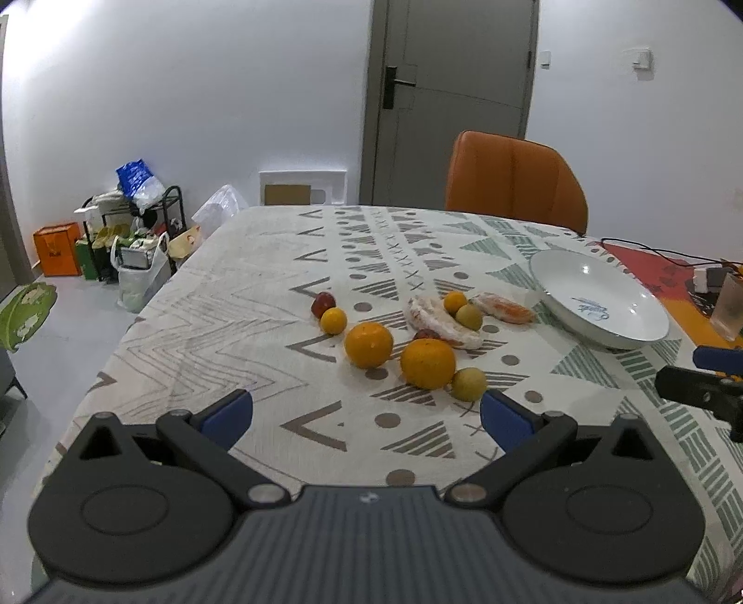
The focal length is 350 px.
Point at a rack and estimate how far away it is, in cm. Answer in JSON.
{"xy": [174, 196], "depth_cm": 159.8}
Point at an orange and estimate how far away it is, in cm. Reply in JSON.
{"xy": [367, 343], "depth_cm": 26.2}
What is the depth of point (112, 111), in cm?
128.9
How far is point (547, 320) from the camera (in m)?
0.347
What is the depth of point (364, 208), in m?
0.597
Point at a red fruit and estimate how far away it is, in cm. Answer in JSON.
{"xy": [323, 300], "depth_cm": 32.0}
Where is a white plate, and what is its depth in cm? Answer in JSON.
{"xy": [589, 294], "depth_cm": 40.0}
